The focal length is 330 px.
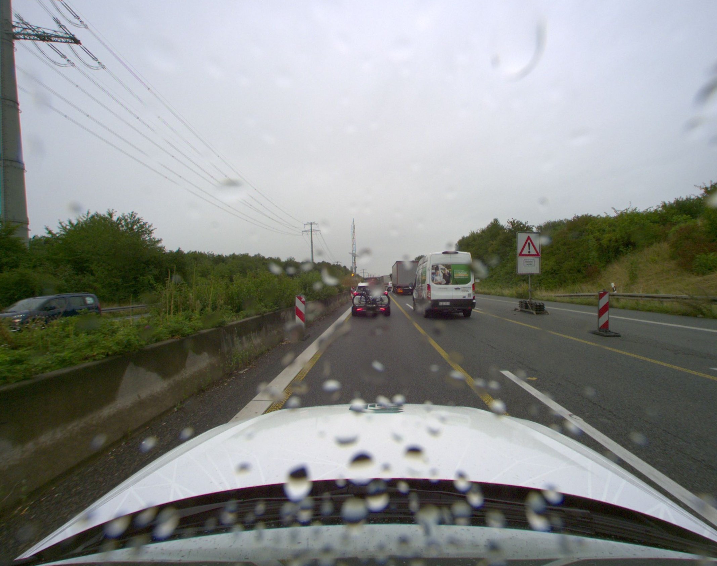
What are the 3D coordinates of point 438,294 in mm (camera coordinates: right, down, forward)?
(3188, 444, 12734)

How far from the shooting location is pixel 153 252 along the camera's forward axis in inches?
1301

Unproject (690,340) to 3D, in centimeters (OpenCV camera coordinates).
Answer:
(787, 136, 741)

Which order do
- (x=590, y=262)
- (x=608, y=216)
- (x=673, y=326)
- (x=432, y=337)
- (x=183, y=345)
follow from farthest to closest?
(x=608, y=216), (x=590, y=262), (x=673, y=326), (x=432, y=337), (x=183, y=345)

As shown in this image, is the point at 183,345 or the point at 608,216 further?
the point at 608,216

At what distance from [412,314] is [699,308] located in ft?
36.2

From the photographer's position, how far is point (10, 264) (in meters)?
28.4

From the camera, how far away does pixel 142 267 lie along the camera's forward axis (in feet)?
115

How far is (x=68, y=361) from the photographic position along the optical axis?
3.16 metres

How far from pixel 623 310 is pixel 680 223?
14.0 meters

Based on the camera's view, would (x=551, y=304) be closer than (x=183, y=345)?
No

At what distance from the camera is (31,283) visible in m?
23.2

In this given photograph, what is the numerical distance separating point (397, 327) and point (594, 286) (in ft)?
75.0

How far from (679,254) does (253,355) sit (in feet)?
87.8

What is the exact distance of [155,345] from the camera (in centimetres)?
419

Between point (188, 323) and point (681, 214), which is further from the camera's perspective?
point (681, 214)

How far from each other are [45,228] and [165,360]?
130 ft

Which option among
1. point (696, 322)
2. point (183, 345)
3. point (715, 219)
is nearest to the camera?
point (183, 345)

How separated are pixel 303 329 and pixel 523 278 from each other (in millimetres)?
32776

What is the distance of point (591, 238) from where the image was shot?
28.8 meters

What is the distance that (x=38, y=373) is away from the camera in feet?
9.19

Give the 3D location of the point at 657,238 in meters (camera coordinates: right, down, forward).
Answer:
(23.48, -3.46, 24.53)

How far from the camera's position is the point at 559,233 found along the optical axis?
110ft
